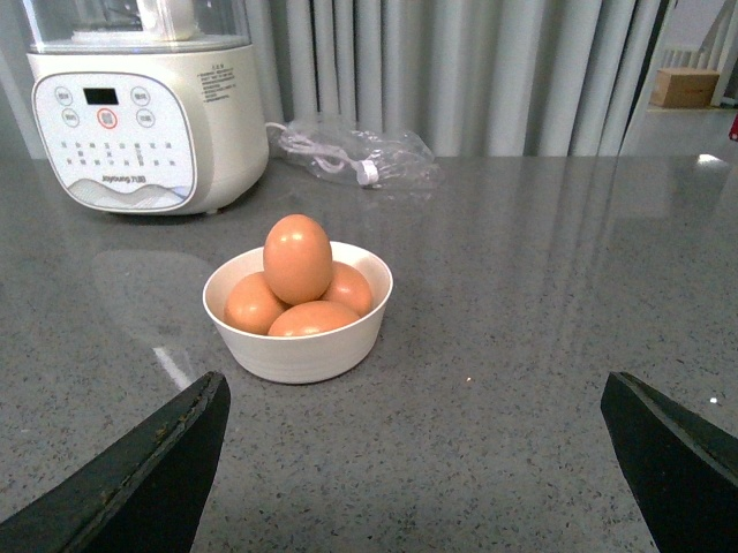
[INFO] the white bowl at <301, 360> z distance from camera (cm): 25.3
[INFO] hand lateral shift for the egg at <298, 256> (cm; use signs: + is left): 5.1
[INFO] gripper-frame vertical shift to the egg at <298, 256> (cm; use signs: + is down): 5.2
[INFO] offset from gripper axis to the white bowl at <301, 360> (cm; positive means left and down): (4.6, 9.4)
